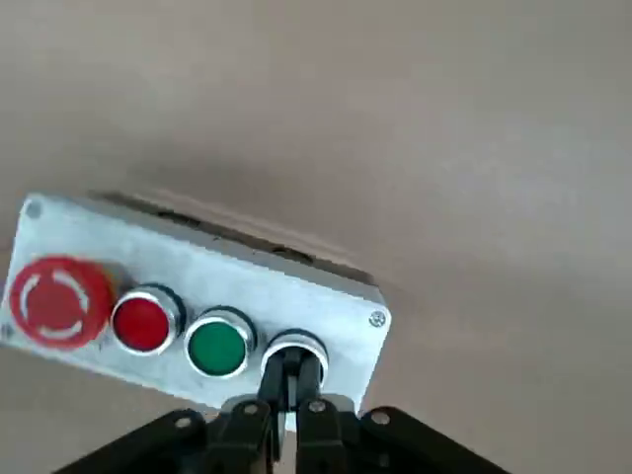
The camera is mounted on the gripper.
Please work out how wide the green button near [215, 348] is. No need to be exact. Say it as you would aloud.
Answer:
one inch
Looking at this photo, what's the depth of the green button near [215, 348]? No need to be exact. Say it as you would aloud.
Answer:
six inches
